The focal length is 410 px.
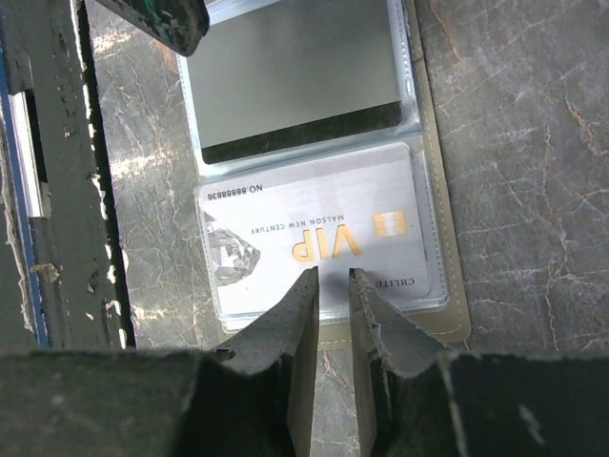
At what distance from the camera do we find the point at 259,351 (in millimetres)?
76

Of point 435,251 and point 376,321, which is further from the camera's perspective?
point 435,251

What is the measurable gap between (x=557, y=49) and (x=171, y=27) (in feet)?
0.384

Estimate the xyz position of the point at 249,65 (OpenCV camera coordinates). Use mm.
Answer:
(-21, -64, 163)

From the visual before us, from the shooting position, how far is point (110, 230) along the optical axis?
219mm

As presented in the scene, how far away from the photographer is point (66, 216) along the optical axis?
232 mm

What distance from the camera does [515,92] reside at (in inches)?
5.25

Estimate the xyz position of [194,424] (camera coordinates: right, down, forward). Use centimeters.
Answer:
(-0.9, 1.6, 3.4)

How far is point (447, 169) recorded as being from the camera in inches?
5.69

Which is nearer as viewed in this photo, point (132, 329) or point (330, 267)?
point (330, 267)

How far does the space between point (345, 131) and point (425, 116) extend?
2.9 cm

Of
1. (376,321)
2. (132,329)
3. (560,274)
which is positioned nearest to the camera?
(376,321)

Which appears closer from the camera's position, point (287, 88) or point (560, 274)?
point (560, 274)

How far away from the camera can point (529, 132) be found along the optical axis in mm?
132

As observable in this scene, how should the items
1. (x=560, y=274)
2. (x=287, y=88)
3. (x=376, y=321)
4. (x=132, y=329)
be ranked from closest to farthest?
(x=376, y=321) < (x=560, y=274) < (x=287, y=88) < (x=132, y=329)

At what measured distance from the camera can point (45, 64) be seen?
23.1 cm

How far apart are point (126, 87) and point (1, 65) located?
9.2 cm

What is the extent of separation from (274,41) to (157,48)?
0.232 ft

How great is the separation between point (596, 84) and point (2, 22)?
0.961 feet

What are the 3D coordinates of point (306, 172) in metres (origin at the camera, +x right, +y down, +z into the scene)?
(0.001, -0.021, 0.156)

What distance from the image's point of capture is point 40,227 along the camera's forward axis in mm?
242

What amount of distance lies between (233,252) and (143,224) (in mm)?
64

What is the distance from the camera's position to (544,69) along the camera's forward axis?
0.129m
